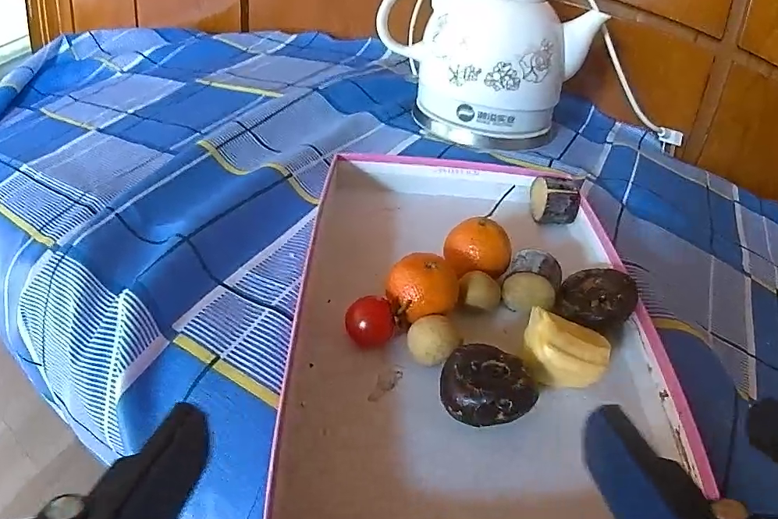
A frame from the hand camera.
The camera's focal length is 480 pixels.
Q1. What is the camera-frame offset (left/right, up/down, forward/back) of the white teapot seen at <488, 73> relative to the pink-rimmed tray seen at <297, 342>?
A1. Right by 13.0 cm; up by 21.2 cm; forward by 18.1 cm

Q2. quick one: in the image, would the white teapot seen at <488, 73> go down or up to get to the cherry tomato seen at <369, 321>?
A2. Down

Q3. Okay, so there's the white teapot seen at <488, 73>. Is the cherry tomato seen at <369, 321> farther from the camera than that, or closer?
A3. Closer

